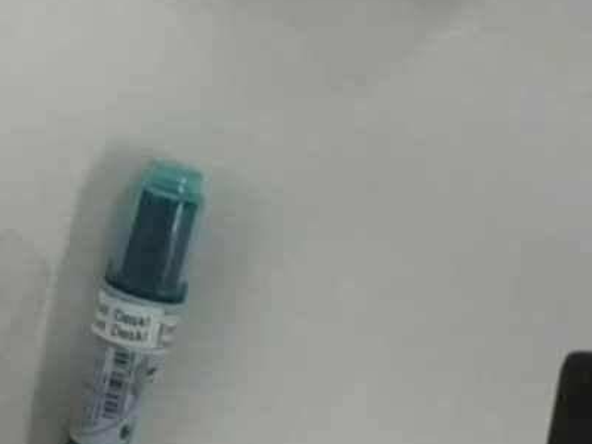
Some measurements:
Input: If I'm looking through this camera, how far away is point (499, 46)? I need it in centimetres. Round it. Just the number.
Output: 31
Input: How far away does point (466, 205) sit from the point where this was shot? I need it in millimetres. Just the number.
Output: 311
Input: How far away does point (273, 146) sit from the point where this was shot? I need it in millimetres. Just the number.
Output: 302
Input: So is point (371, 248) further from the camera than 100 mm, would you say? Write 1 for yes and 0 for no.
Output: 1
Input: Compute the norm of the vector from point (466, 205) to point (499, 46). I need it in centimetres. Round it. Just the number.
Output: 4
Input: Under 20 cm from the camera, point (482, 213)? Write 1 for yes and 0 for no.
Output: 0
